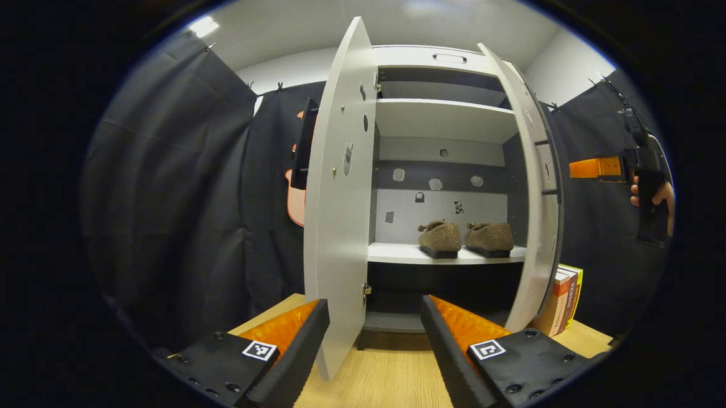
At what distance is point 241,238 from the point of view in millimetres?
856

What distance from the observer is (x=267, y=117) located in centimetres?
100.2

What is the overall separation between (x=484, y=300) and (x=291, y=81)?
166.0cm

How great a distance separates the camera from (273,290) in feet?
3.144

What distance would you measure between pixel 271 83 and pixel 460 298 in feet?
5.568

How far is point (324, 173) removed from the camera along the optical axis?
0.664ft

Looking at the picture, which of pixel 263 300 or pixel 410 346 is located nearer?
pixel 410 346

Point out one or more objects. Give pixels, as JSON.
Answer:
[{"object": "wooden floor", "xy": [381, 382]}]

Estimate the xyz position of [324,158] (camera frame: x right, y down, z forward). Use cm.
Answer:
(-4.1, -5.3, 20.0)

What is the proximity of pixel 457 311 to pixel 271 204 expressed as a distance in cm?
104.5

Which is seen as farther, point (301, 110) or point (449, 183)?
point (301, 110)

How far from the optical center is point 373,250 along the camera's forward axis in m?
0.501

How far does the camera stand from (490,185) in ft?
2.123

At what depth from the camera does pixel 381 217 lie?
72.6cm

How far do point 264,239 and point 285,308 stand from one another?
45.3cm

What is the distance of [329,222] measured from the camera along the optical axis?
221 mm

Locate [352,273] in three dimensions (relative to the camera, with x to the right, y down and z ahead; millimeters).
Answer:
(-18, 132, 313)

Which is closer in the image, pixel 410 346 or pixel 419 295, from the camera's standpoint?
pixel 410 346
